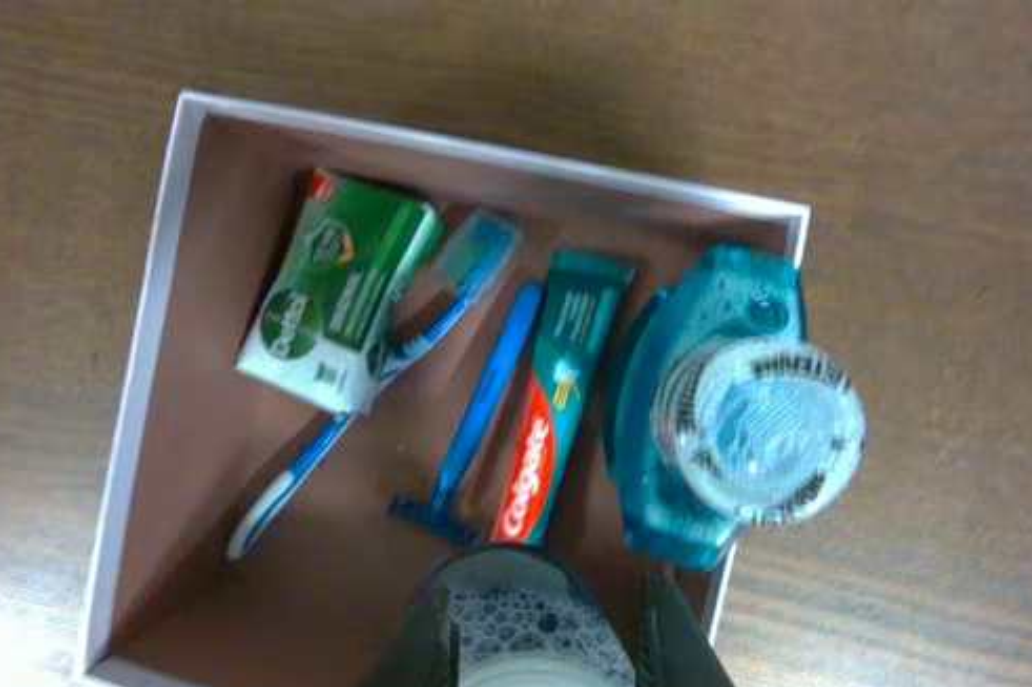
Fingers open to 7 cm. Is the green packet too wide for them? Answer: No.
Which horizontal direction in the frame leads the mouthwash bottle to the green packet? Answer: Left.
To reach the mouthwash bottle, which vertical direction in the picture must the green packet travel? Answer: Down.
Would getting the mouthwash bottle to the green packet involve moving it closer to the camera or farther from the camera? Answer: Farther.
